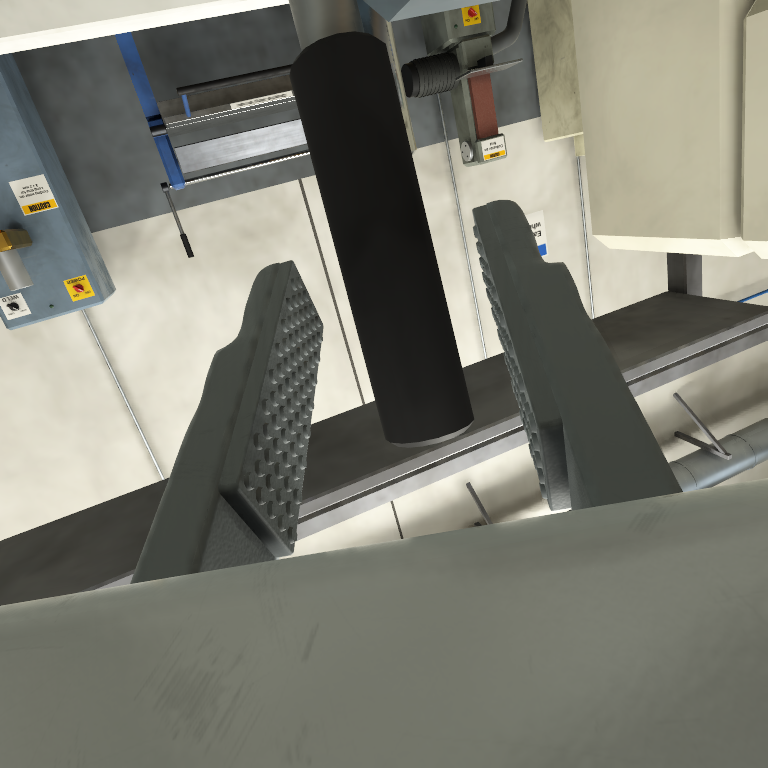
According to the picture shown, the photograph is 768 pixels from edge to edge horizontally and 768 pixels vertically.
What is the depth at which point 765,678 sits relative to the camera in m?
0.034

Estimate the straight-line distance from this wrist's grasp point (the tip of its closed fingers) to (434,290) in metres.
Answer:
0.016

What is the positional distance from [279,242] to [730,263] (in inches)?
138.71

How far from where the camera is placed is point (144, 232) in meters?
2.712

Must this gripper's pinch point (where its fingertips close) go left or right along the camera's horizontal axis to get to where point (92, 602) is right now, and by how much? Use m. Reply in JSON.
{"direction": "left", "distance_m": 0.033}

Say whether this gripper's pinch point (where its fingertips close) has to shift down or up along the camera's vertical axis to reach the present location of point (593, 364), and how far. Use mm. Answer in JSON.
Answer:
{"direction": "down", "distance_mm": 33}

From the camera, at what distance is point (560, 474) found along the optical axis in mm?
78

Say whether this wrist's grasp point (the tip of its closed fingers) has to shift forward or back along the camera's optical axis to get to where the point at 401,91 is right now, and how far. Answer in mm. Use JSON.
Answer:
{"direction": "forward", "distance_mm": 147}

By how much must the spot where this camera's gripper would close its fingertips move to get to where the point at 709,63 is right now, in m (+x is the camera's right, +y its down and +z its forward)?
(0.237, -0.200, 0.242)

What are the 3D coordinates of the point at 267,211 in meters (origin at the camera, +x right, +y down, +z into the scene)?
(-0.642, -0.951, 2.881)

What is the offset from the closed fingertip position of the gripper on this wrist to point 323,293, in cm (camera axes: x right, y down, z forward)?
(-36.2, -50.3, 297.1)

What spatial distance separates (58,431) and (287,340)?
10.687 ft

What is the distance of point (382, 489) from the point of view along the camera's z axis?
353.4cm

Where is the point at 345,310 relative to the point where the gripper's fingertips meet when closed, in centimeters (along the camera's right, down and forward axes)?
(-23.7, -41.3, 304.6)

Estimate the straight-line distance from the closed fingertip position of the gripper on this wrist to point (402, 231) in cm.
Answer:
0.6

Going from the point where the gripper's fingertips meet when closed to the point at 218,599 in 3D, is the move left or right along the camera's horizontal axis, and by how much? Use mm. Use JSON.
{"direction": "left", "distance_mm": 18}

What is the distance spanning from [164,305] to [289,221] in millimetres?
827

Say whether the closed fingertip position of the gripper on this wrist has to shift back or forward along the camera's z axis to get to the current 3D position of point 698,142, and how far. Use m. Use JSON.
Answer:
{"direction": "forward", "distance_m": 0.271}

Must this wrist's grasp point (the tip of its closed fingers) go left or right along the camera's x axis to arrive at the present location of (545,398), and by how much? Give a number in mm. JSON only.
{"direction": "right", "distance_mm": 21}

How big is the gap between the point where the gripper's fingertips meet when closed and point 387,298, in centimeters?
1.3
